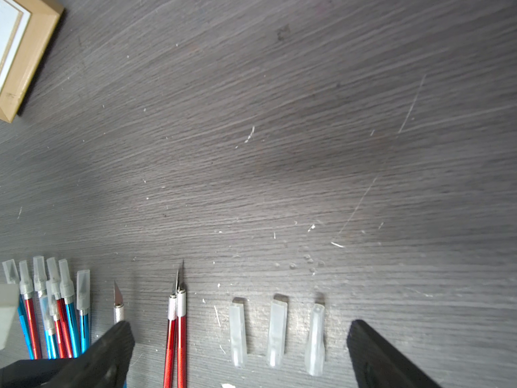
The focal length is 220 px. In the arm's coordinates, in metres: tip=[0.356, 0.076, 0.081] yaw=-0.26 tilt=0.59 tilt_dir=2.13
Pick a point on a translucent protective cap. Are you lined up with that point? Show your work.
Translucent protective cap: at (314, 349)
Going straight down, the gripper lands at: (290, 273)
Error right in the picture ~ 0.019 m
Error up in the picture ~ -0.043 m
Picture right, in the arm's axes = (cos(yaw), sin(yaw)) = (cos(-0.26), sin(-0.26)) = (0.966, -0.257)
Picture up, in the arm's axes = (-sin(yaw), cos(yaw)) = (0.257, 0.966)
Move = error right * picture right + error up * picture up = 0.019 * (0.966, -0.257) + (-0.043) * (0.257, 0.966) = (0.007, -0.046) m
Goal = tip + move = (0.356, 0.076) + (0.007, -0.046) = (0.363, 0.030) m
Distance to move = sqrt(0.007**2 + (-0.046)**2) = 0.047 m
Lined up (within 0.02 m)? 0.047 >= 0.02, so no
